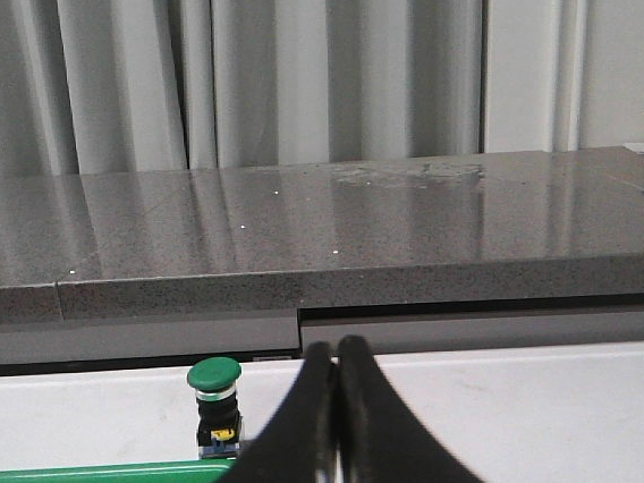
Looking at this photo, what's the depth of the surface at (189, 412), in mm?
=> 494 mm
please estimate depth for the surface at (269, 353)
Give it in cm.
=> 57.3 cm
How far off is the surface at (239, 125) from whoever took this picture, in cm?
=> 111.5 cm
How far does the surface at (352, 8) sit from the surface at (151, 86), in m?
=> 0.414 m
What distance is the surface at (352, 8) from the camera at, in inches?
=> 41.7 in
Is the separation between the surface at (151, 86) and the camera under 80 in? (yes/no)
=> yes
